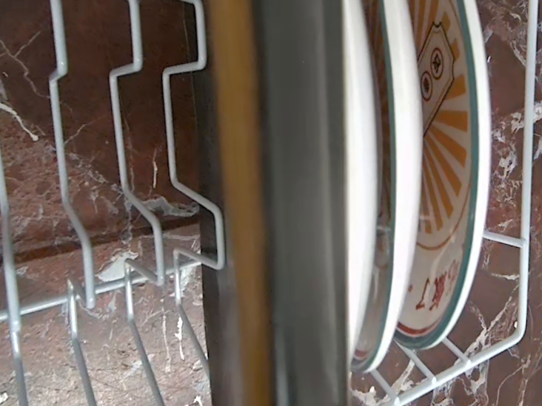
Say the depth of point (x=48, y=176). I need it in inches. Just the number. 10.3
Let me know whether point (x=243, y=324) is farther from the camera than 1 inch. Yes.
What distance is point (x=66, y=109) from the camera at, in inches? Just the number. 10.2
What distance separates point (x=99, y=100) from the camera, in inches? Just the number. 10.4
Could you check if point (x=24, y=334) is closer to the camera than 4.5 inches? No.
